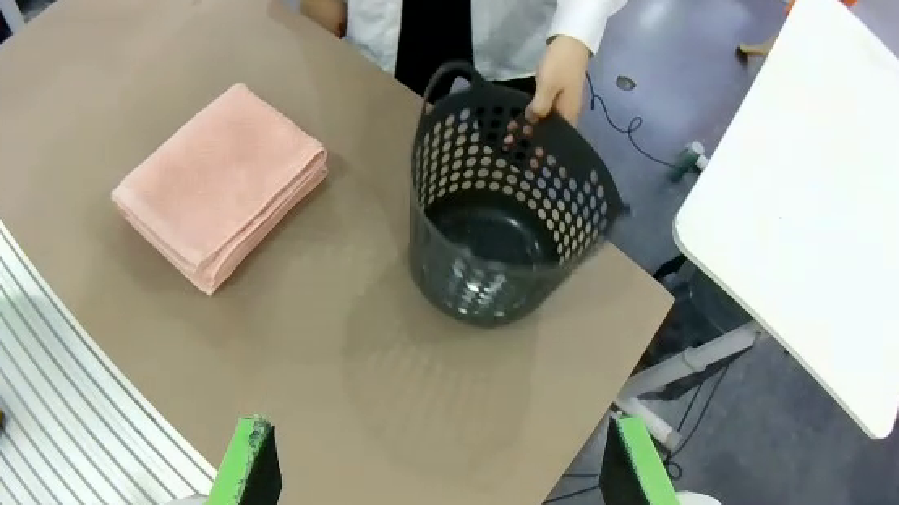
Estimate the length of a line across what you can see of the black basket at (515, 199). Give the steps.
True size ~ 25.8 cm
Edges: (428, 297), (543, 120)
Size in the image = sqrt((543 - 428)**2 + (297 - 120)**2) = 211 px
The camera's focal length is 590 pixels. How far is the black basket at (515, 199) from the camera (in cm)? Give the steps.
Distance = focal length * true size / size in the image = 590 * 25.8 / 211 = 72.1 cm
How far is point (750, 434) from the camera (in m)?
1.70
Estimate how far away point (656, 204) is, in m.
1.96
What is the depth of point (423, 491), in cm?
68.2
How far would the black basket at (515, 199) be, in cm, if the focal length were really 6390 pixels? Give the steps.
Distance = focal length * true size / size in the image = 6390 * 25.8 / 211 = 781.3 cm
